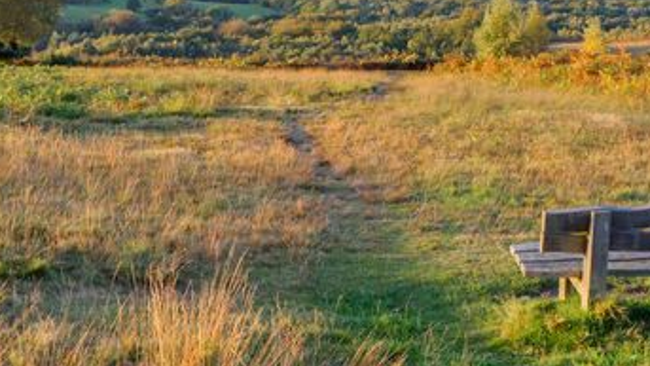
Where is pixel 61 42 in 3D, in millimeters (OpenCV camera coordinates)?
(-19074, -10172, 59998)

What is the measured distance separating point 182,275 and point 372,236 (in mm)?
2703

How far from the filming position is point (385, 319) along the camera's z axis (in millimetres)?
6479

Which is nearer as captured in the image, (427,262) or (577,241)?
(577,241)

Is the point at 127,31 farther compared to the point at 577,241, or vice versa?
the point at 127,31

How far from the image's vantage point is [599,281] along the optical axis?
20.6ft

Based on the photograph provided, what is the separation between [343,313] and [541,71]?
22826 millimetres

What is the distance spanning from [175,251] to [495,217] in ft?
14.1

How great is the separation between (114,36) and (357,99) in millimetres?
43375

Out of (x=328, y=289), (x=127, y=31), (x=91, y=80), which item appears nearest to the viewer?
(x=328, y=289)

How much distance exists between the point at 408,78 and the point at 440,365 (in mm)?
24282

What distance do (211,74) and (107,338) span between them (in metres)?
24.2

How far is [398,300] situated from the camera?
24.5ft

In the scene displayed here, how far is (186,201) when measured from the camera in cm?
1001

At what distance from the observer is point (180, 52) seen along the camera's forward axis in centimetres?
5589

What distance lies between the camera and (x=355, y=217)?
34.3 feet

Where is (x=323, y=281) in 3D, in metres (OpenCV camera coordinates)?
(-0.02, 0.93, 7.90)

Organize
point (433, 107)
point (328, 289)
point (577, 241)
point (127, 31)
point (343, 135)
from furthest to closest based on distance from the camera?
point (127, 31) → point (433, 107) → point (343, 135) → point (328, 289) → point (577, 241)

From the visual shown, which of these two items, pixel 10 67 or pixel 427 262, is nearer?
pixel 427 262

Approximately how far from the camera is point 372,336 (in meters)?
6.01

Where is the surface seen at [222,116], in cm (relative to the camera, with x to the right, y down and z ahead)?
(-240, -156, 1941)

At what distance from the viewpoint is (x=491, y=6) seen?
4733 centimetres

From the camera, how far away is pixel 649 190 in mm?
11611
